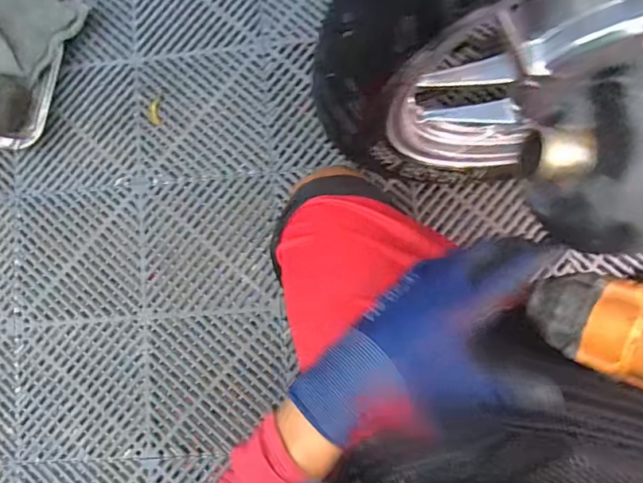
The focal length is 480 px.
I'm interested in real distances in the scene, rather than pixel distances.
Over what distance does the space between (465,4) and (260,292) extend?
0.462 metres

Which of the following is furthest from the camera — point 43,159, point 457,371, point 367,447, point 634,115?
point 43,159

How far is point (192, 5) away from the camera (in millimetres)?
754

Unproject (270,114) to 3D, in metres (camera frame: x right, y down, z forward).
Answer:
(-0.079, -0.186, 0.721)

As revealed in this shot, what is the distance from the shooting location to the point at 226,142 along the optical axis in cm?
71.0

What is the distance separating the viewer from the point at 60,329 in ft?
2.138

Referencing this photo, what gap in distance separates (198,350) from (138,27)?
20.03 inches

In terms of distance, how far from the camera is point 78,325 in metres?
0.656

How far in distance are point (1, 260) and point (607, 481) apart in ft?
2.518

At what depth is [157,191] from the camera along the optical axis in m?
0.695

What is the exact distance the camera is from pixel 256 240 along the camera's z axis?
27.12 inches

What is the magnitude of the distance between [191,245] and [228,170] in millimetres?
123

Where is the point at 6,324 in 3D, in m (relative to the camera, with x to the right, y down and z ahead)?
(-0.468, 0.122, 0.650)

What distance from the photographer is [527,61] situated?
428mm

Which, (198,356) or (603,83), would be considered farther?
(198,356)

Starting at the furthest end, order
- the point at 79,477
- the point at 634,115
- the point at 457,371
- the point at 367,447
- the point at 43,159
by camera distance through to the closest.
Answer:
the point at 43,159, the point at 79,477, the point at 367,447, the point at 457,371, the point at 634,115

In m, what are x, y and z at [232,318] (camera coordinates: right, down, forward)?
(-0.130, 0.112, 0.669)

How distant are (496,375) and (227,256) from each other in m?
0.446

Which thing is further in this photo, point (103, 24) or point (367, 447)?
point (103, 24)

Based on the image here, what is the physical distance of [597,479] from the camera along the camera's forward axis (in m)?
0.341

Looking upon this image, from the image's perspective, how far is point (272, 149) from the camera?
71.1 centimetres

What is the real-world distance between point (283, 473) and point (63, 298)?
0.504 metres
